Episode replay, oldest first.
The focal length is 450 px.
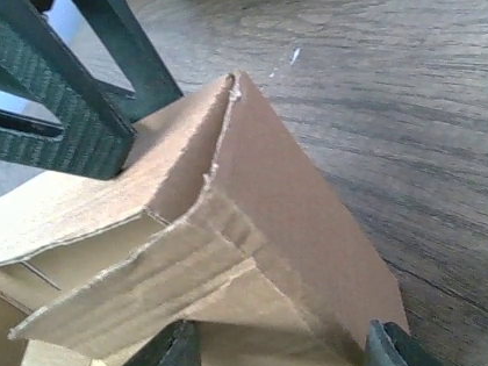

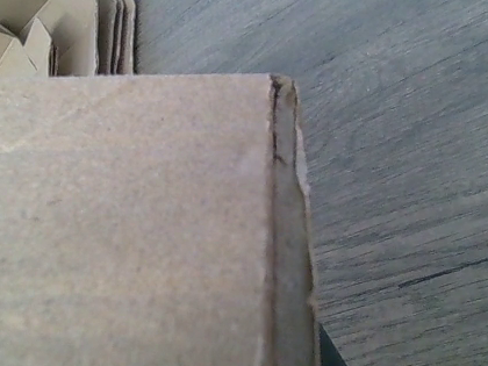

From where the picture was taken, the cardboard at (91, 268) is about 5.4 cm away.
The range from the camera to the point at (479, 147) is 20.5 cm.
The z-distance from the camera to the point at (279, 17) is 34.5 cm.
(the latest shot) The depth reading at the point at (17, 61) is 54.6 cm.
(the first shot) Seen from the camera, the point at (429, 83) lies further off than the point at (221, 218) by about 10.8 cm.
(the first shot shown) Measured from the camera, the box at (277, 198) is 9.5 cm away.
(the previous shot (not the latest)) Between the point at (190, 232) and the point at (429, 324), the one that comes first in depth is the point at (190, 232).
